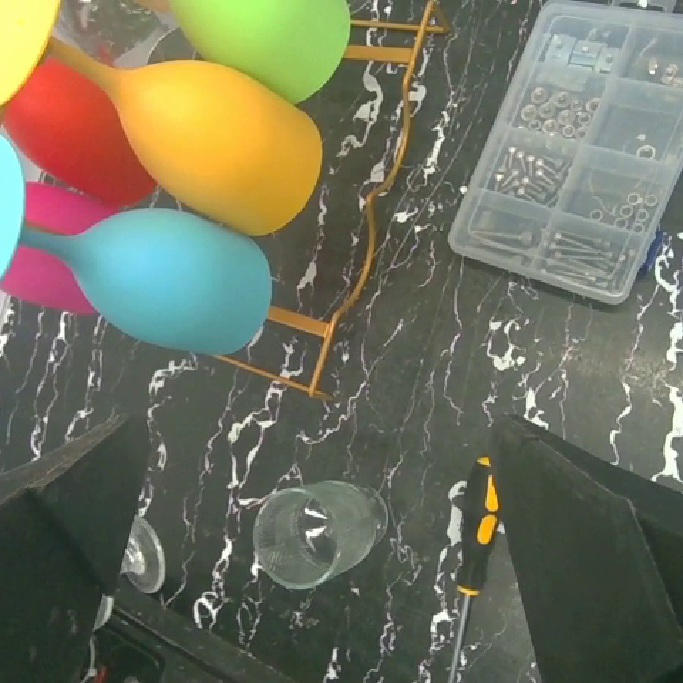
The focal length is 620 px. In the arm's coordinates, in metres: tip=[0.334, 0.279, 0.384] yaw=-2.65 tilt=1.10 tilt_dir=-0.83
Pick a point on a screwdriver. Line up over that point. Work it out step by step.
Screwdriver: at (481, 505)
Spot straight below the gripper: (519, 439)
Gap right in the picture ≈ -0.026 m
Gap up in the picture ≈ -0.048 m
Picture right, in the arm's axes = (cos(yaw), sin(yaw)) = (cos(-2.65), sin(-2.65)) = (-0.882, -0.472)
Picture up, in the arm's axes = (-sin(yaw), cos(yaw)) = (0.472, -0.882)
Move = gap right * picture right + gap up * picture up = -0.026 * (-0.882, -0.472) + (-0.048) * (0.472, -0.882) = (0.000, 0.055) m
New position = tip + move = (0.334, 0.279) + (0.000, 0.055) = (0.334, 0.334) m
Distance to move = sqrt(0.000^2 + 0.055^2) = 0.055 m
Already lined up (within 0.02 m)? 0.055 >= 0.02, so no
